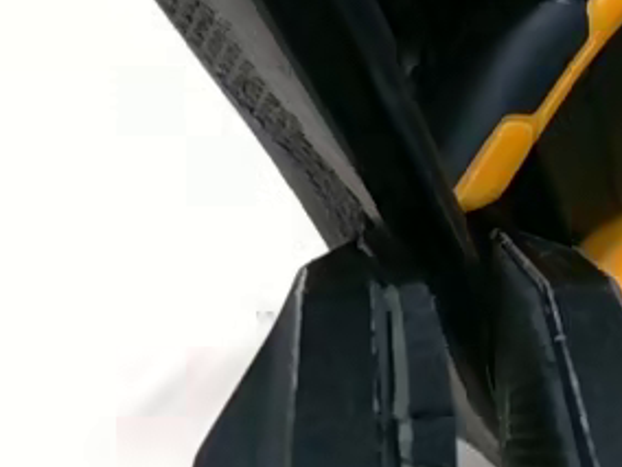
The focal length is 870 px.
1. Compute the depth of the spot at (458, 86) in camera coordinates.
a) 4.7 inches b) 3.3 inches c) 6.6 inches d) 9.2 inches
b
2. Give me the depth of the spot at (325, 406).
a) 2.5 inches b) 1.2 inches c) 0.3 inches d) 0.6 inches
a
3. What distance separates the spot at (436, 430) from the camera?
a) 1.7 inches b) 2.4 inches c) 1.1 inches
b
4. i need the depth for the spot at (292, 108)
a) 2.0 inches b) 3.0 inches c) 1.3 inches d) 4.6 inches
b
